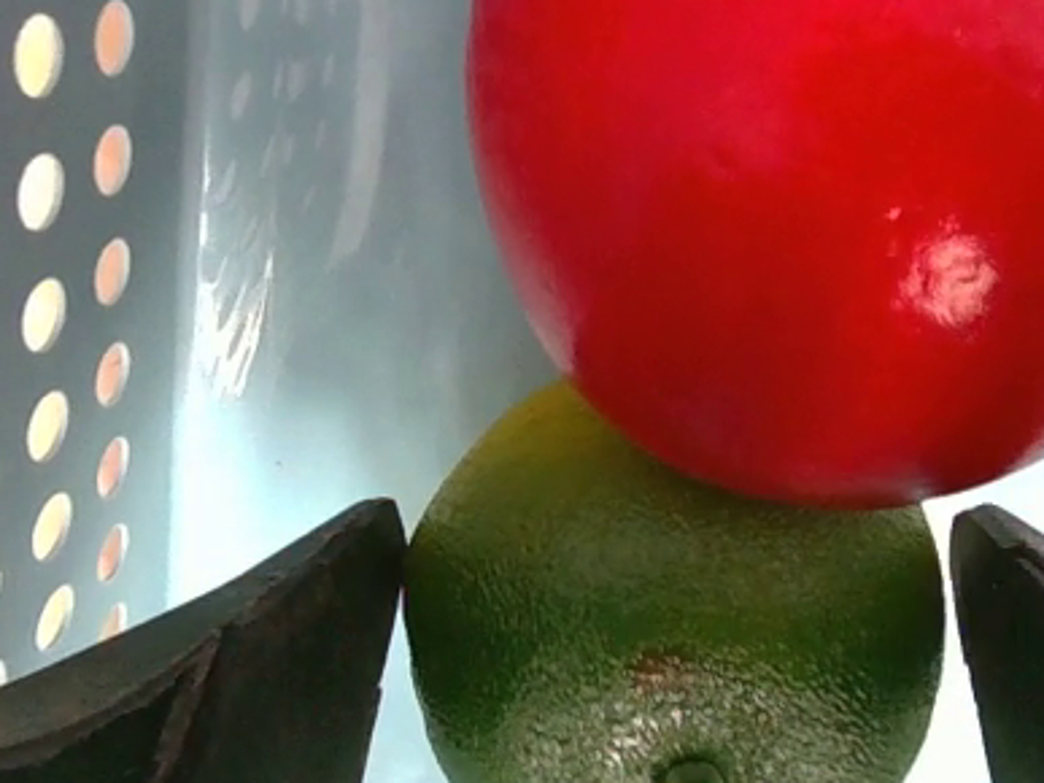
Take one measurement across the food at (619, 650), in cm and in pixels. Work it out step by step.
True size ≈ 6.7 cm
Endpoints: (408, 576), (914, 754)
Size in pixels = sqrt((914 - 408)^2 + (754 - 576)^2) = 536 px
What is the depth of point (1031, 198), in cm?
8.4
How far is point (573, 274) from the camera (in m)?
0.094
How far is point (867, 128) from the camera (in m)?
0.082
